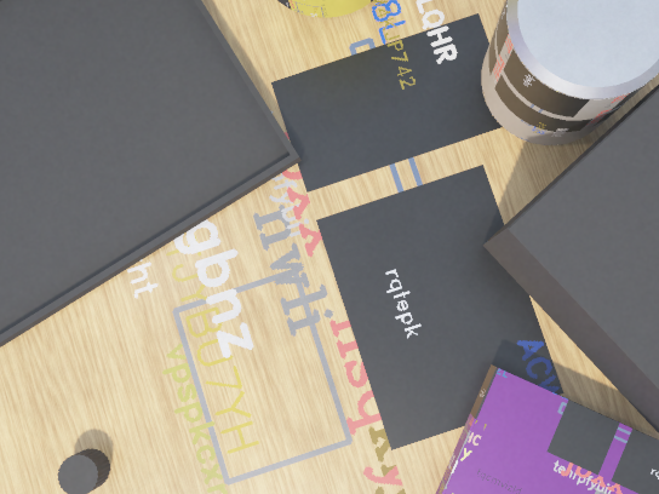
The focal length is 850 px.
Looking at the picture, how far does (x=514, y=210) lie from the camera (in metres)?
0.459

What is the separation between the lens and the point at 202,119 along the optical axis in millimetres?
472

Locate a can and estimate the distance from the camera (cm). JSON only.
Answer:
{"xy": [579, 36], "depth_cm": 35.3}

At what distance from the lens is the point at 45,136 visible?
477 mm

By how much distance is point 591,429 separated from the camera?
1.393 feet

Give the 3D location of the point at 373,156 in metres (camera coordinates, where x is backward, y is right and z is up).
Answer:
(-0.467, 0.024, 0.050)

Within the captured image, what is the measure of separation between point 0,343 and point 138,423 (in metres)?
0.085

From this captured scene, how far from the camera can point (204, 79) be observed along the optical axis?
0.473 metres

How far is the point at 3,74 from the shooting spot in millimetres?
482

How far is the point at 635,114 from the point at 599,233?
5.4cm

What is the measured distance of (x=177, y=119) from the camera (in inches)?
18.61

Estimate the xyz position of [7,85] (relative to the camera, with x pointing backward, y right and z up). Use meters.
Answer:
(-0.481, -0.180, 0.091)

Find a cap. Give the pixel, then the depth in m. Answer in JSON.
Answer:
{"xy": [84, 472], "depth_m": 0.445}

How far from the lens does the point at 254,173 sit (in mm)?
467
